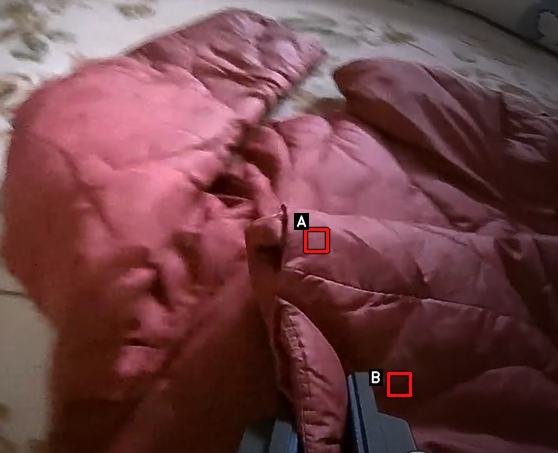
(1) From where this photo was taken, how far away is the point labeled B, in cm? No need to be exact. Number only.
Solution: 13
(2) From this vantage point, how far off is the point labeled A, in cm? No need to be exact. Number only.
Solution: 14
